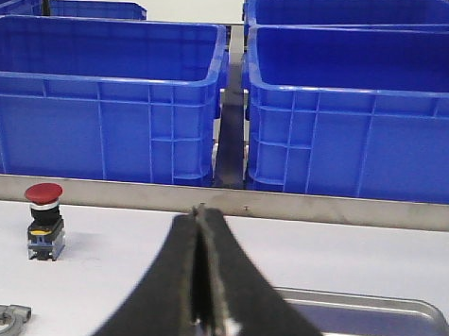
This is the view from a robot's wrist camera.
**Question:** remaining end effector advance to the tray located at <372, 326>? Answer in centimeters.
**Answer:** 22.3

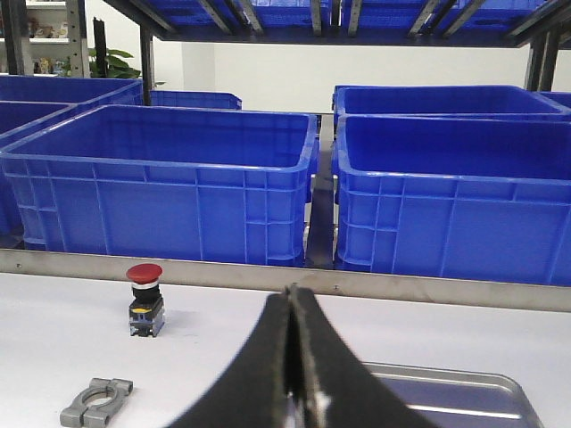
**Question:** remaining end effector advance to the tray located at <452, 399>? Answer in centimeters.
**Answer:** 22.2

